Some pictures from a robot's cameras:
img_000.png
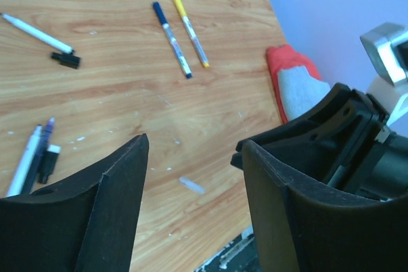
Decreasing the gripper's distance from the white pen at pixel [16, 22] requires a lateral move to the left.
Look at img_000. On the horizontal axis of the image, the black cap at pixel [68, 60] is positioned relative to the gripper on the left.
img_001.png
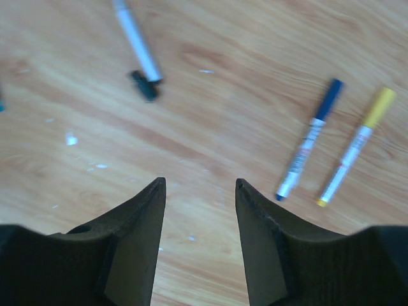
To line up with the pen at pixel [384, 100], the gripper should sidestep right.
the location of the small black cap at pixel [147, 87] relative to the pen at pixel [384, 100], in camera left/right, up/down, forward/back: 23.9 cm left, 0.9 cm up and 1.1 cm back
